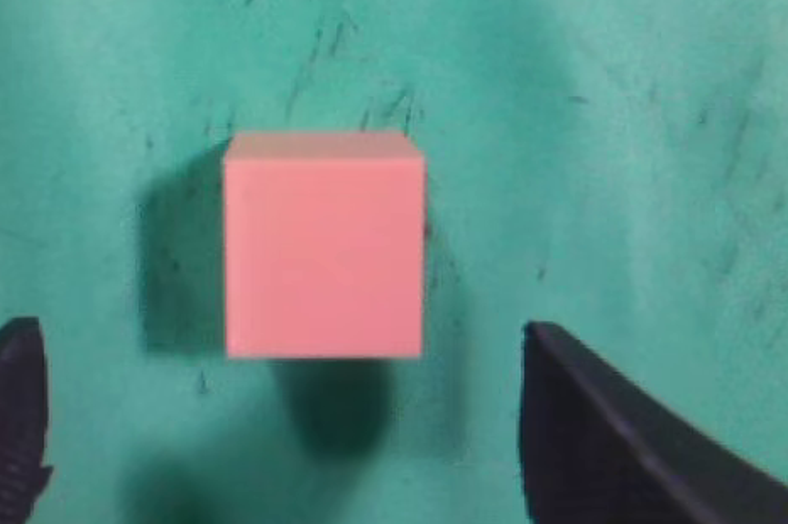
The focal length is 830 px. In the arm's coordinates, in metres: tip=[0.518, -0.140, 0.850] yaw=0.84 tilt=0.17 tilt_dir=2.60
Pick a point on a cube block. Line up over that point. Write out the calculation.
Cube block: at (327, 242)
Where the gripper would land: (278, 310)
Gap right in the image ~ 0.007 m
Gap up in the image ~ 0.010 m
Image right, in the arm's axes = (cos(yaw), sin(yaw)) = (cos(0.84), sin(0.84)) = (0.667, 0.745)
Image up, in the arm's axes = (-sin(yaw), cos(yaw)) = (-0.745, 0.667)
Move = gap right * image right + gap up * image up = 0.007 * (0.667, 0.745) + 0.010 * (-0.745, 0.667) = (-0.003, 0.012) m
Goal = tip + move = (0.518, -0.140) + (-0.003, 0.012) = (0.515, -0.128) m
Length of the move = sqrt((-0.003)**2 + 0.012**2) = 0.012 m
Lined up to begin with (within 0.02 m)? 0.012 < 0.02, so yes
